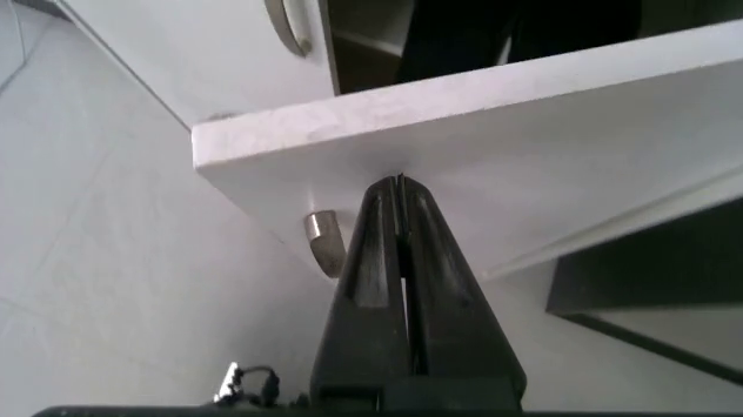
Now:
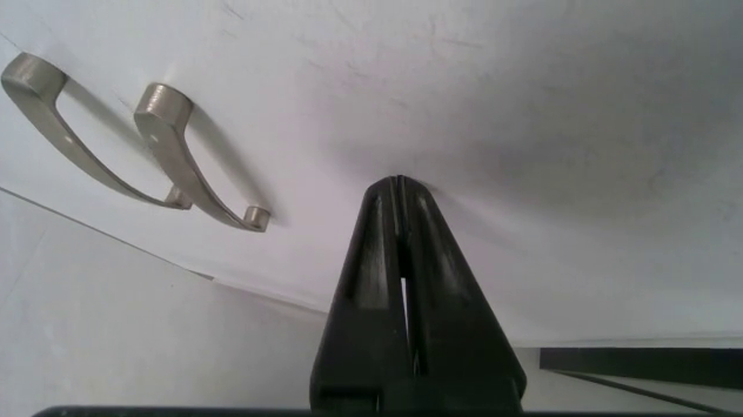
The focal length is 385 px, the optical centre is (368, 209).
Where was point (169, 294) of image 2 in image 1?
[221, 204]
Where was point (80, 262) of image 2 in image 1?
[146, 169]
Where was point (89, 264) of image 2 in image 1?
[154, 172]
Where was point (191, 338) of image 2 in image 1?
[237, 244]
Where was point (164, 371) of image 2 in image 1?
[212, 268]
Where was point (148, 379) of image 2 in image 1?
[199, 273]
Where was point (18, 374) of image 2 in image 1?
[94, 254]
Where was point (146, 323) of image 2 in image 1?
[200, 227]
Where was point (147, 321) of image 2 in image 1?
[201, 225]
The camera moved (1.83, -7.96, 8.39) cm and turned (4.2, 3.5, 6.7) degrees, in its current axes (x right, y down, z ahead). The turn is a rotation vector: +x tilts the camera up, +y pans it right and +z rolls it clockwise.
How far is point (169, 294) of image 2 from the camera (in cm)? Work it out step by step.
Match in image 1: (221, 204)
Lens distortion: small
With the camera's turn undone = (221, 204) rotated by (-4.2, -3.5, -6.7) degrees = (195, 252)
Disparity in y = 252 − 294 = -42 px
Pixels from centre = 252 − 209 = 43 px
Depth = (focal length × move down − pixels from centre × move ahead) / disparity = (385 × (-7.96) − 43 × 8.39) / (-42) = (-3064.6 − 360.77) / (-42) = -3425.37 / (-42) = 81.6 cm
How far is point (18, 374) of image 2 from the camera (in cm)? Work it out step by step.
Match in image 1: (94, 254)
Lens distortion: small
With the camera's turn undone = (94, 254) rotated by (-4.2, -3.5, -6.7) degrees = (62, 321)
Disparity in y = 321 − 374 = -53 px
Pixels from centre = 321 − 209 = 112 px
Depth = (focal length × move down − pixels from centre × move ahead) / disparity = (385 × (-7.96) − 112 × 8.39) / (-53) = (-3064.6 − 939.68) / (-53) = -4004.28 / (-53) = 75.6 cm
